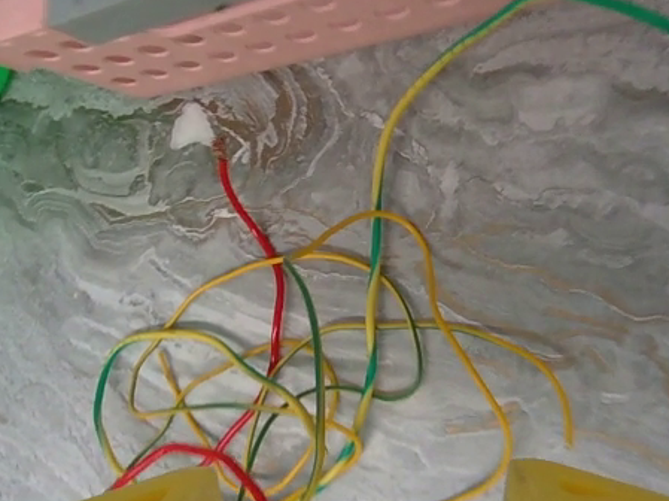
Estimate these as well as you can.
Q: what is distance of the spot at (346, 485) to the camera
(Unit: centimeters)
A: 18.4 cm
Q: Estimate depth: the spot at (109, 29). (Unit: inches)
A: 5.5 in
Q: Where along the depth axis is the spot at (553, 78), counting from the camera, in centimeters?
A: 16.2 cm
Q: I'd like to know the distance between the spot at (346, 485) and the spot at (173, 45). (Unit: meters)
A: 0.146 m
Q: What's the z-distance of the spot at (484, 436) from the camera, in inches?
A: 6.5 in
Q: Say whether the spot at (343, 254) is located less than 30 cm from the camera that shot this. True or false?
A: true
